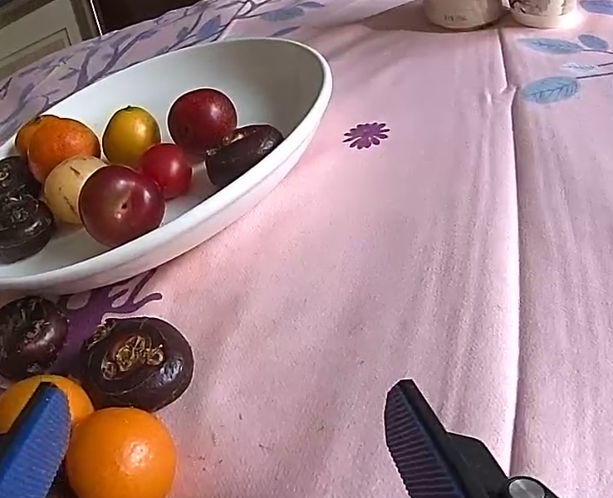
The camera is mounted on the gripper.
<question>closest to cam between the point at (606,434) and the point at (52,446)?</question>
<answer>point at (52,446)</answer>
<question>Please report the distance between the lens and the point at (33,58). (Unit: inches) A rough figure will do. Just the number.</question>
<answer>46</answer>
<question>What is the depth value of the point at (121,12)? (Unit: inches) A rough figure will do. Just the number.</question>
<answer>45</answer>
<question>Estimate how far from the lens the point at (280,407) is. (Unit: inches) A rough figure will do. Just the number.</question>
<answer>7</answer>
